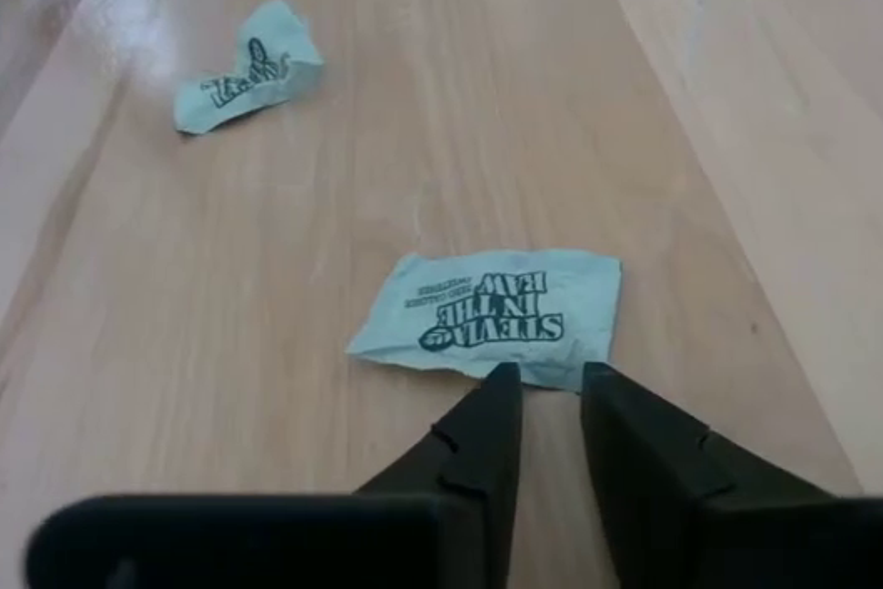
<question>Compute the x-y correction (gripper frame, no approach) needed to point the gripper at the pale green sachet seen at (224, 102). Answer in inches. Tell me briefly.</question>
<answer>Go 3.2 in left and 2.1 in up.</answer>
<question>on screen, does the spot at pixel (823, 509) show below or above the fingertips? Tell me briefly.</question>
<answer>In the picture, the spot at pixel (823, 509) is below the fingertips.</answer>
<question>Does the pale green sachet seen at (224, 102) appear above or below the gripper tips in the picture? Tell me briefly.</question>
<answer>The pale green sachet seen at (224, 102) appears above the gripper tips in the picture.</answer>
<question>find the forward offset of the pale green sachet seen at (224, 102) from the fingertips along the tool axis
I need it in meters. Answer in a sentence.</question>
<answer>Measured along the approach axis, the fingertips are short of the pale green sachet seen at (224, 102) by 0.051 m.</answer>
